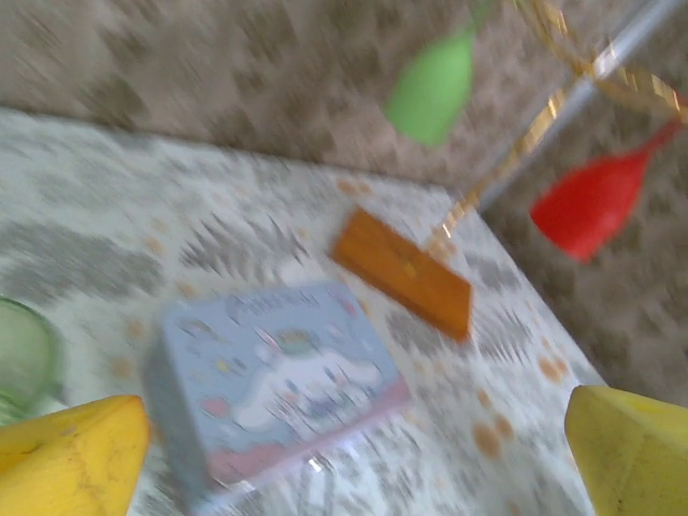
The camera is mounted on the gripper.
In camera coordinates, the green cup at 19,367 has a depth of 0.219 metres.
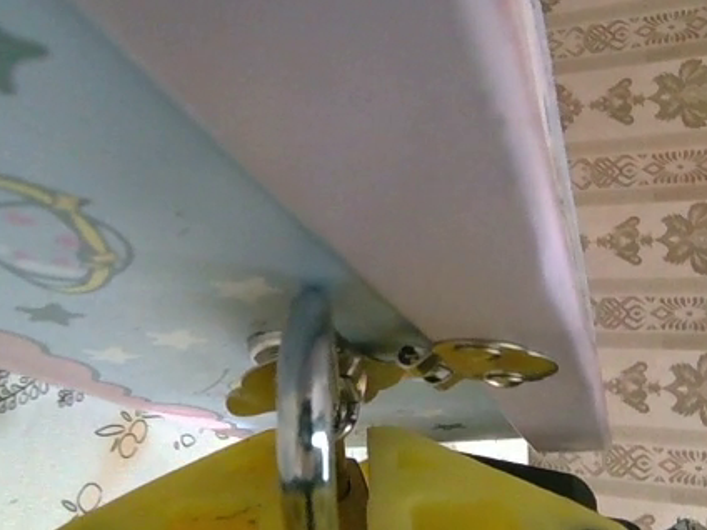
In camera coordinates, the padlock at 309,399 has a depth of 0.063 metres.
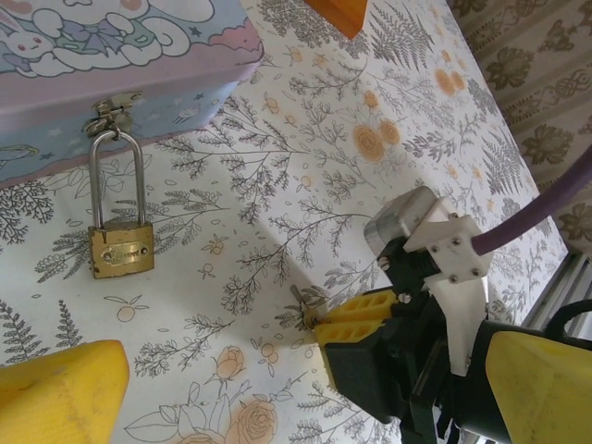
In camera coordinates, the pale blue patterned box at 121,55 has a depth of 0.149 metres.
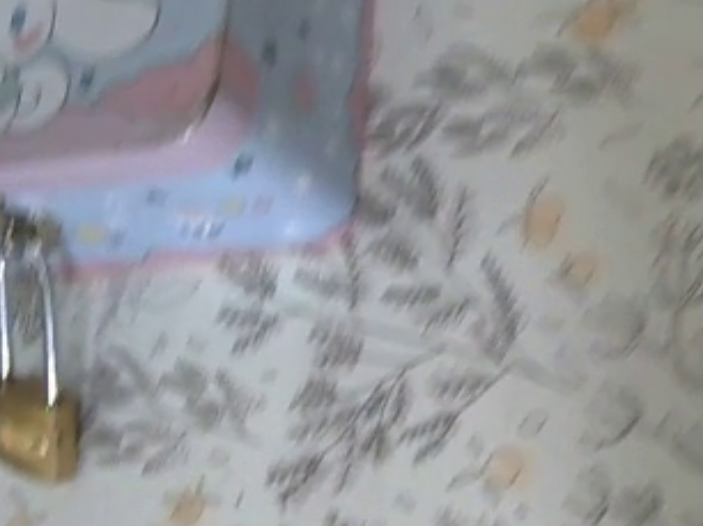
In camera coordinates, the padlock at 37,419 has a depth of 0.279 metres.
